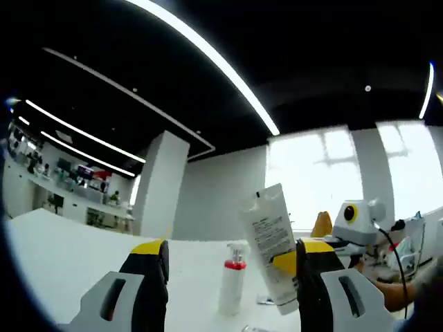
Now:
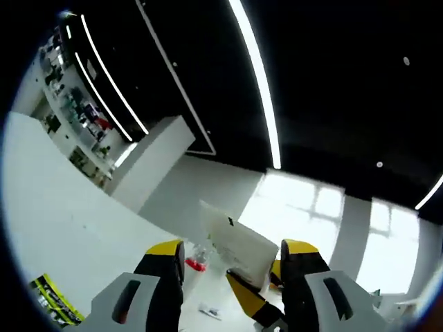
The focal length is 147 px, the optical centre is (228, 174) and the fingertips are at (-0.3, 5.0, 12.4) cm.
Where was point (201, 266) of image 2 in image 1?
[240, 264]
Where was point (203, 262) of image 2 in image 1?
[241, 260]
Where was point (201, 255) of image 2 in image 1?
[236, 254]
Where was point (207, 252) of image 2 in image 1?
[241, 248]
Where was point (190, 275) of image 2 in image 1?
[234, 275]
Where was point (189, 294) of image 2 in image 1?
[241, 292]
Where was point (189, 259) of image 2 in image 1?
[227, 261]
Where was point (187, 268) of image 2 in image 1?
[228, 270]
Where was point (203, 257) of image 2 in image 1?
[238, 255]
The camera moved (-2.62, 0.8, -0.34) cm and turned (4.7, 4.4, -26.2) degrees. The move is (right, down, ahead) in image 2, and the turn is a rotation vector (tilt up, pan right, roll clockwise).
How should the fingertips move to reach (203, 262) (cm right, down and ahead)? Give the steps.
Match in image 1: (241, 260)
Lens distortion: large, but it mostly cancels out here
Without the rotation = (241, 260) rotated by (-4.7, -4.4, 26.2) degrees = (186, 271)
Shift in x = 186 - 203 = -17 px
Pixels from centre = 186 - 228 = -42 px
Depth = (focal length * move right - pixels from centre * move ahead) / shift = (147 * (-2.62) - (-42) * (-0.34)) / (-17) = (-385.14 - 14.28) / (-17) = -399.42 / (-17) = 23.5 cm
Right of the camera: about -4.6 cm
Down from the camera: about 16.3 cm
From the fingertips = (right, down, depth) - fingertips = (-4.6, 16.3, 23.5) - (-0.3, 5.0, 12.4) = (-4.3, 11.3, 11.1) cm
Is that point where the fingertips would close? no
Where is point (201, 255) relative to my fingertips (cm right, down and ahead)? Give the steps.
Match in image 1: (236, 254)
Lens distortion: large, but it mostly cancels out here
Without the rotation = (236, 254) rotated by (-4.7, -4.4, 26.2) degrees = (184, 263)
Shift in x = 184 - 201 = -17 px
Pixels from centre = 184 - 228 = -44 px
Depth = (focal length * move right - pixels from centre * move ahead) / shift = (147 * (-2.62) - (-44) * (-0.34)) / (-17) = (-385.14 - 14.96) / (-17) = -400.1 / (-17) = 23.5 cm
Right of the camera: about -4.9 cm
Down from the camera: about 14.7 cm
From the fingertips = (right, down, depth) - fingertips = (-4.9, 14.7, 23.5) - (-0.3, 5.0, 12.4) = (-4.6, 9.7, 11.1) cm
Is that point where the fingertips would close? no
